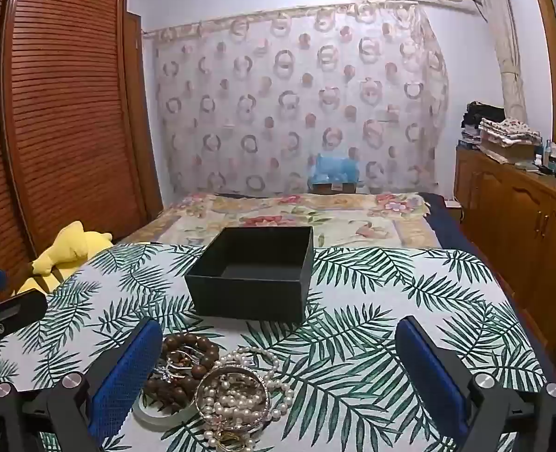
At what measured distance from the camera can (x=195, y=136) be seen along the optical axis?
2229mm

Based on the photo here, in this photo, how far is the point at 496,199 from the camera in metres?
1.349

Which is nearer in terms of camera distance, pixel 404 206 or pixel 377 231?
pixel 377 231

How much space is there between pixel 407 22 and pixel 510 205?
4.916 feet

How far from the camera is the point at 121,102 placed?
1.200 metres

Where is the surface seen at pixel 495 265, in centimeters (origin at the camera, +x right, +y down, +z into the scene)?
(131.8, 22.3, 135.9)

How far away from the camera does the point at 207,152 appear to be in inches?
89.42

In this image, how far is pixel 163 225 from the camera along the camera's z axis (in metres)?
1.273

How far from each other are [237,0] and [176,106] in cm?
104.3

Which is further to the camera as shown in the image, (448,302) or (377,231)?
(377,231)

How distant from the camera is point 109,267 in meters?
0.447

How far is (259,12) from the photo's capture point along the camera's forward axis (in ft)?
5.788

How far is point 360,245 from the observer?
103.2 cm

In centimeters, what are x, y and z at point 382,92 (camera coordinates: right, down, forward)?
(76.2, -99.2, 185.0)

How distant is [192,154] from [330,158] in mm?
1131

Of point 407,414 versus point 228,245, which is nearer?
point 407,414

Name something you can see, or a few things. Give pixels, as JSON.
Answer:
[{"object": "pearl strands", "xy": [241, 396]}, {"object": "black box", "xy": [253, 273]}]

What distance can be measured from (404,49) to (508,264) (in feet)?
5.335
